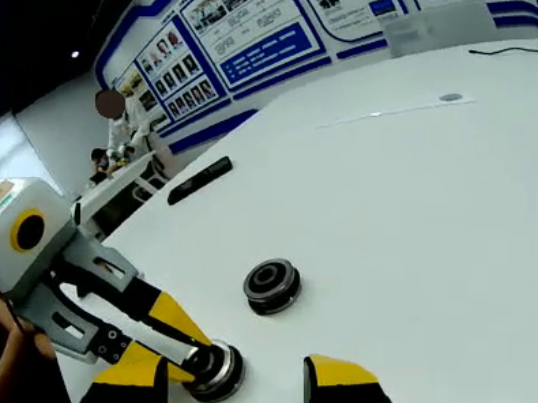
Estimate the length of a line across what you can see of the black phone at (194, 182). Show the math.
Physical span ≈ 14.9 cm
Endpoints: (168, 199), (230, 161)
Apparent span = √((230 − 168)² + (199 − 161)²) = 73 px
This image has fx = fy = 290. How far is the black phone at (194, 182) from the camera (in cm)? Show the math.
Depth = focal length × physical span ÷ apparent span = 290 × 14.9 ÷ 73 = 59.2 cm
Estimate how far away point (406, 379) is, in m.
0.112
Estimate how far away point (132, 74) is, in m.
3.215
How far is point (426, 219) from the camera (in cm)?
19.0
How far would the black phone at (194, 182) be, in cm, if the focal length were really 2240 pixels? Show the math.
Depth = focal length × physical span ÷ apparent span = 2240 × 14.9 ÷ 73 = 457.2 cm
